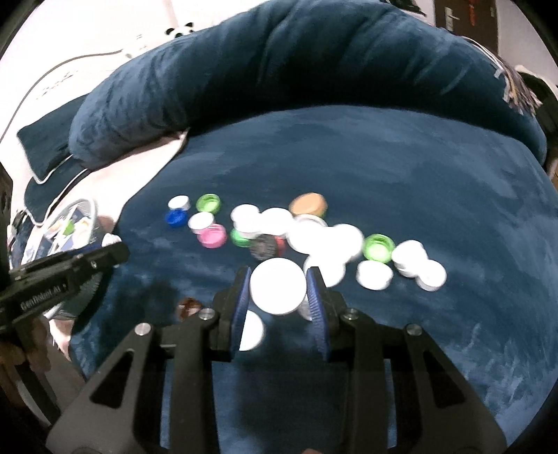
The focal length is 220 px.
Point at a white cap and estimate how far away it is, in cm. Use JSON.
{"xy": [278, 291], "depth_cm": 11.3}
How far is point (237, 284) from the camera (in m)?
0.10
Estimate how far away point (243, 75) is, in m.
0.39
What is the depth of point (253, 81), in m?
0.40
